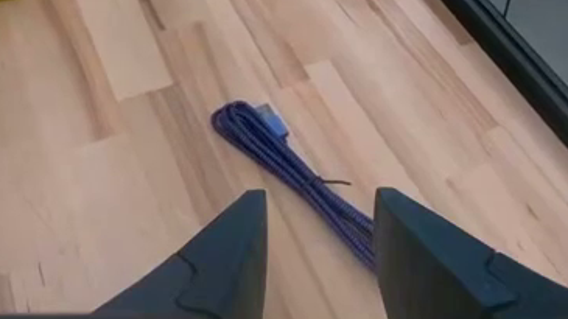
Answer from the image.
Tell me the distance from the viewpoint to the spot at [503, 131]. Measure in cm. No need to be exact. The camera is 38 centimetres from the spot at [503, 131].
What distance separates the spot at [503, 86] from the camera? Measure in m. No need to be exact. Its depth is about 0.40 metres.
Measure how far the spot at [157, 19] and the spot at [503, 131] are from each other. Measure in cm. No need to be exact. It comes to 28 centimetres.
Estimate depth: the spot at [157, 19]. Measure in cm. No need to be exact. Roughly 39 centimetres from the viewpoint.
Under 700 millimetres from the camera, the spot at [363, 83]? Yes
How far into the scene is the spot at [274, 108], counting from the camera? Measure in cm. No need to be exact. The spot at [274, 108] sits about 36 centimetres away.
